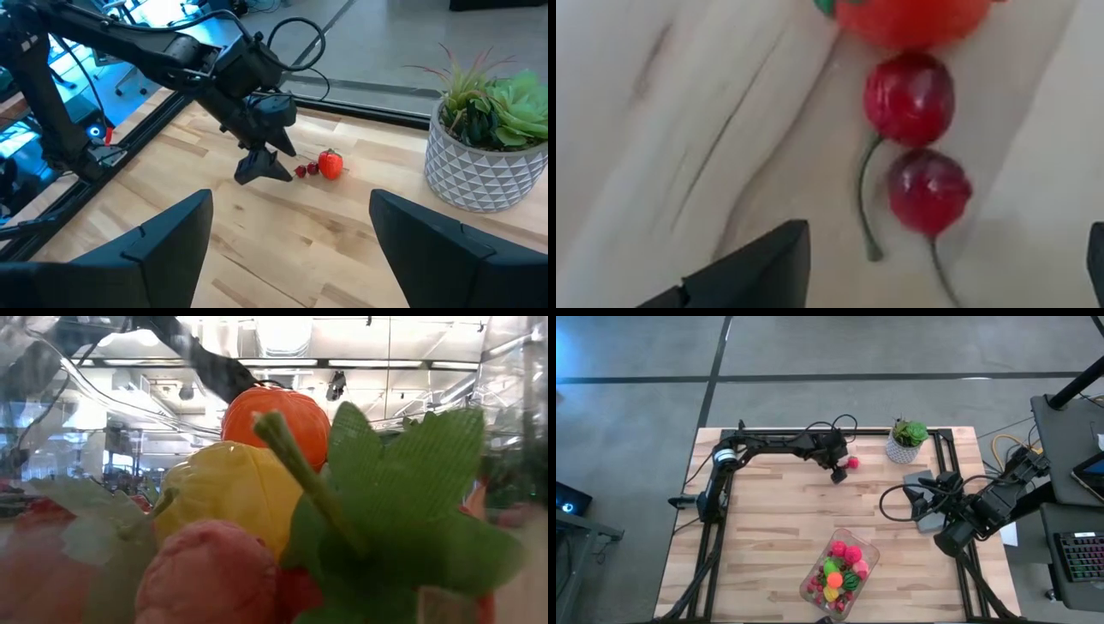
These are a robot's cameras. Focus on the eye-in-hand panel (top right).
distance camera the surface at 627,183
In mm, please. 137 millimetres
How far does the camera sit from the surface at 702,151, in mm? 137 millimetres
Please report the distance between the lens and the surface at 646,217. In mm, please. 136 millimetres
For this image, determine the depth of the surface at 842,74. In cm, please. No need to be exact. 14 centimetres
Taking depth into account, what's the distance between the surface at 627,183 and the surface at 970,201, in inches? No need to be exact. 3 inches
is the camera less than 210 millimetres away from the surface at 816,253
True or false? True
